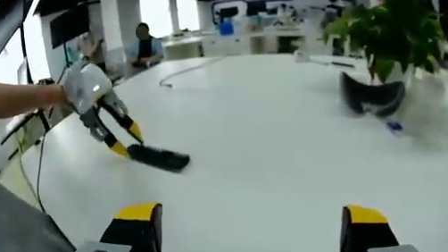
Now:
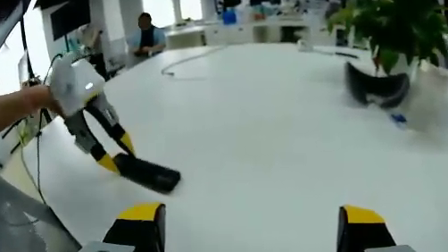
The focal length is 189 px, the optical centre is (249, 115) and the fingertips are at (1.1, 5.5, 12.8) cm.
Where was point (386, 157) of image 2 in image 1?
[382, 164]
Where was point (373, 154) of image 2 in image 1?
[369, 161]
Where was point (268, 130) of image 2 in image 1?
[264, 140]
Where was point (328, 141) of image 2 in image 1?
[324, 150]
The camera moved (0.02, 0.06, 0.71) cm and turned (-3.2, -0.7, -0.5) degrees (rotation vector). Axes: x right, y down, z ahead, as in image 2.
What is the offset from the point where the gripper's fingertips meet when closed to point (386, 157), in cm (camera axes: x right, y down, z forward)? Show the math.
In image 1: (382, 164)
Lens distortion: too large to triangulate
Depth ≈ 24.7 cm
Right of the camera ≈ 22.9 cm
Down from the camera ≈ 7.0 cm
Offset = (right, down, depth) - fingertips = (22.9, 7.0, 24.7) - (1.1, 5.5, 12.8) = (21.8, 1.5, 11.9) cm
Between the fingers? no
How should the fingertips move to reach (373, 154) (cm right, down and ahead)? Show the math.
In image 1: (369, 161)
Lens distortion: too large to triangulate
Depth ≈ 26.0 cm
Right of the camera ≈ 20.6 cm
Down from the camera ≈ 6.4 cm
Offset = (right, down, depth) - fingertips = (20.6, 6.4, 26.0) - (1.1, 5.5, 12.8) = (19.5, 0.9, 13.2) cm
Between the fingers? no
